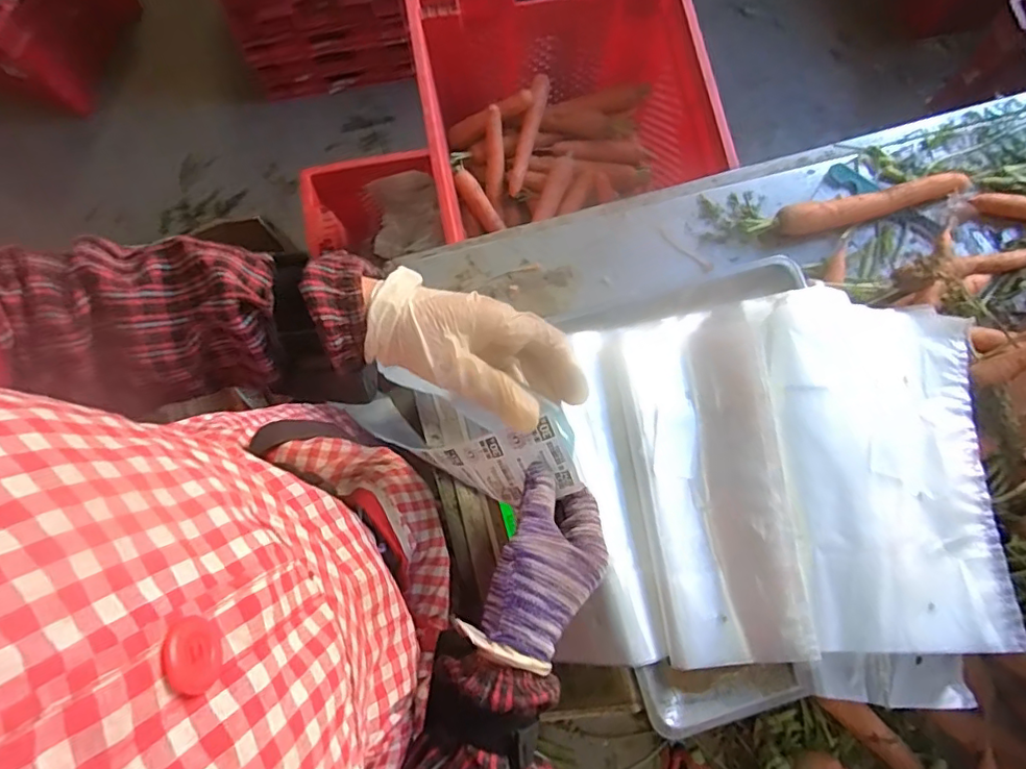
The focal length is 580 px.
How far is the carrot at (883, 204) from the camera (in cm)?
61.2
